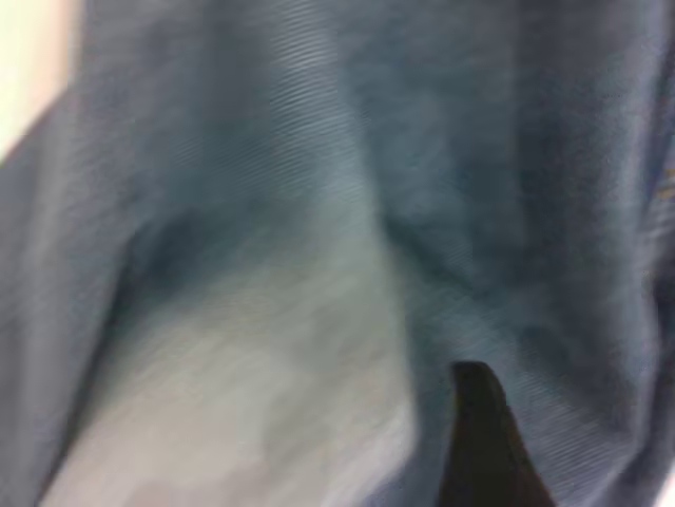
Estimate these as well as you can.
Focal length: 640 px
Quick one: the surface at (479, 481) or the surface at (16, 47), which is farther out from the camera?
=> surface at (16, 47)
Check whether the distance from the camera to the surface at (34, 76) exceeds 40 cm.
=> no
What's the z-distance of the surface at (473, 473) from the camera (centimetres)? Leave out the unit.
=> 8.7
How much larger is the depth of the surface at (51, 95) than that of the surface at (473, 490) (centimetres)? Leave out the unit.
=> 10.1
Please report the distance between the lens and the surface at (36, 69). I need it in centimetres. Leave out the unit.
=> 18.4
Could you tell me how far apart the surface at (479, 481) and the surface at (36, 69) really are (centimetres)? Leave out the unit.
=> 16.7
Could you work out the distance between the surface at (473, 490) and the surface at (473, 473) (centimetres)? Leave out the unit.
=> 0.4
